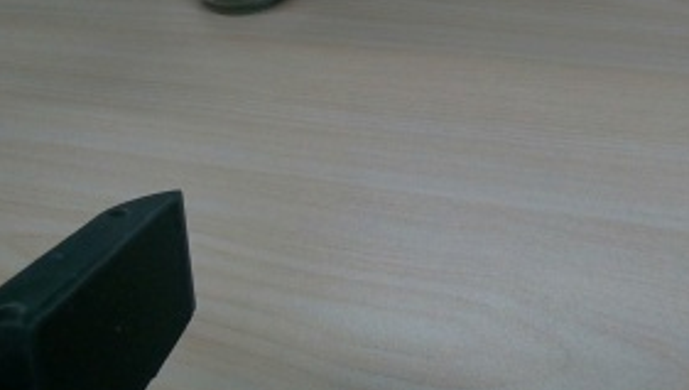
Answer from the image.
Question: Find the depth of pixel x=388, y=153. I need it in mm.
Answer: About 184 millimeters

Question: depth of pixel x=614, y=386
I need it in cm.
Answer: About 12.3 centimeters

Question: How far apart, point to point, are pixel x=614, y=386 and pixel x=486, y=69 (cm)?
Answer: About 12.8 centimeters

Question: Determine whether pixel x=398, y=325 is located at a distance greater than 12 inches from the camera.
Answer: No

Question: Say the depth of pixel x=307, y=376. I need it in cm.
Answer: About 13.6 centimeters

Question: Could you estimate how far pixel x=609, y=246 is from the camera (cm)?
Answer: About 14.7 centimeters

